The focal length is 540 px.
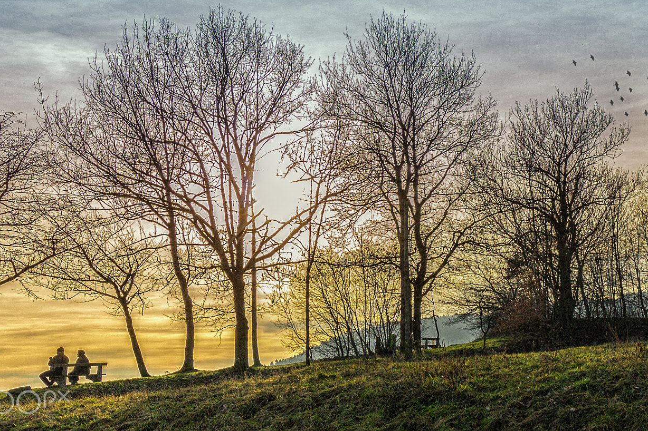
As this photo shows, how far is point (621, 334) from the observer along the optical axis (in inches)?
972

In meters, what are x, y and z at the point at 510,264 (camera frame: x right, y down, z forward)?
(8.67, 2.30, 24.75)

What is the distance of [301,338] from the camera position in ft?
97.5

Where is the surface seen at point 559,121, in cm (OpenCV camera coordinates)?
(1062, -425, 2356)

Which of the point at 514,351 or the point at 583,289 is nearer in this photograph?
the point at 514,351

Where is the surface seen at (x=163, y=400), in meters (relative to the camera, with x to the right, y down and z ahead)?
(-3.35, 3.87, 11.80)

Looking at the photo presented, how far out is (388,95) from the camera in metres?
18.9

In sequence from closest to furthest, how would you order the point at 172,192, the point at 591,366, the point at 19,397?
the point at 591,366 → the point at 19,397 → the point at 172,192

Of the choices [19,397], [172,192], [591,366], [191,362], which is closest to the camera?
[591,366]

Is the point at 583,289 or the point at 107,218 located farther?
the point at 583,289

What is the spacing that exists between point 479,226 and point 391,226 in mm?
3839

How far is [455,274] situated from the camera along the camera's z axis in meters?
23.9

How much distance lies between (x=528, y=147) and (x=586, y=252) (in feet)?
18.0

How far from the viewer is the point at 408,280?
53.3 feet

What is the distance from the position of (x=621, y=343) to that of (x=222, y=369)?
13385 millimetres

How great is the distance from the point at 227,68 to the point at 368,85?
16.1ft

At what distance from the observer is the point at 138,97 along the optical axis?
17.2 m

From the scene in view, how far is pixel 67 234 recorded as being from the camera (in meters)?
18.8

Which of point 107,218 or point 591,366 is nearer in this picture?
point 591,366

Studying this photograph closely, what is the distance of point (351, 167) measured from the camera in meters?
17.3

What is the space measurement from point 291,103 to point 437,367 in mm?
11699

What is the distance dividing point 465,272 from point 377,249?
5.27 metres

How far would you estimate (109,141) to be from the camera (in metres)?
17.6
